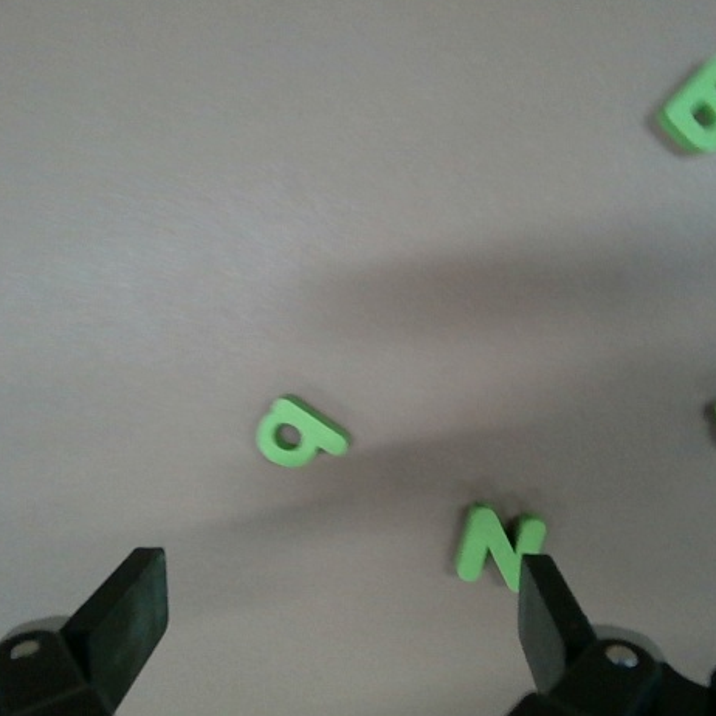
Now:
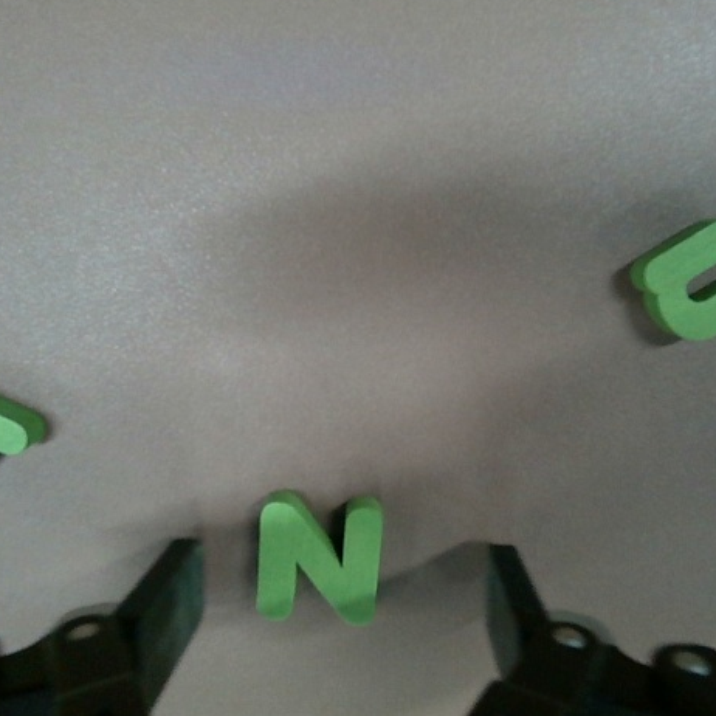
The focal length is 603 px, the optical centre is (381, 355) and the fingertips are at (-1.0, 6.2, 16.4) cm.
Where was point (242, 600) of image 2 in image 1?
[444, 564]
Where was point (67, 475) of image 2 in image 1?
[359, 470]
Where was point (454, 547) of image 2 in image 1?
[583, 555]
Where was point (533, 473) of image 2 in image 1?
[637, 516]
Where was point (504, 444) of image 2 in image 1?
[623, 496]
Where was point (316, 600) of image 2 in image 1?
[495, 572]
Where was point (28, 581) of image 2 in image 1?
[335, 532]
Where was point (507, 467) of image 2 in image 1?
[623, 510]
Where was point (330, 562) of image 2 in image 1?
[508, 549]
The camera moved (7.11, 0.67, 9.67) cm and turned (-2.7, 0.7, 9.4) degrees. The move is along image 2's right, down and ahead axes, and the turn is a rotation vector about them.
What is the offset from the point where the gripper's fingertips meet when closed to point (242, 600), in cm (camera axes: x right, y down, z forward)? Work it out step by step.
Match in image 1: (444, 564)
Lens distortion: small
Corrected for the turn = (444, 564) rotated by (2.7, -0.7, -9.4) degrees = (466, 520)
Disparity in x = 466 - 242 = 224 px
Pixels from centre = 466 - 381 = 85 px
Depth = (focal length * move right - pixels from centre * move ahead) / disparity = (603 * 7.11 - 85 * 9.67) / 224 = (4287.33 - 821.95) / 224 = 3465.38 / 224 = 15.5 cm
Right of the camera = (x - centre x) * depth / focal length = (242 - 381) * 15.5 / 603 = -3.6 cm
Down from the camera = (y - centre y) * depth / focal length = (600 - 355) * 15.5 / 603 = 6.3 cm
From the fingertips = (right, down, depth) - fingertips = (-3.6, 6.3, 15.5) - (-1.0, 6.2, 16.4) = (-2.6, 0.1, -0.9) cm
Between the fingers? maybe
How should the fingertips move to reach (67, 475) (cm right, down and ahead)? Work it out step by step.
Match in image 1: (359, 470)
Lens distortion: small
Corrected for the turn = (359, 470) rotated by (2.7, -0.7, -9.4) degrees = (368, 444)
Disparity in x = 368 - 67 = 301 px
Pixels from centre = 368 - 381 = -13 px
Depth = (focal length * move right - pixels from centre * move ahead) / disparity = (603 * 7.11 - (-13) * 9.67) / 301 = (4287.33 - (-125.71)) / 301 = 4413.04 / 301 = 14.7 cm
Right of the camera = (x - centre x) * depth / focal length = (67 - 381) * 14.7 / 603 = -7.7 cm
Down from the camera = (y - centre y) * depth / focal length = (475 - 355) * 14.7 / 603 = 2.9 cm
From the fingertips = (right, down, depth) - fingertips = (-7.7, 2.9, 14.7) - (-1.0, 6.2, 16.4) = (-6.7, -3.3, -1.7) cm
Between the fingers? no
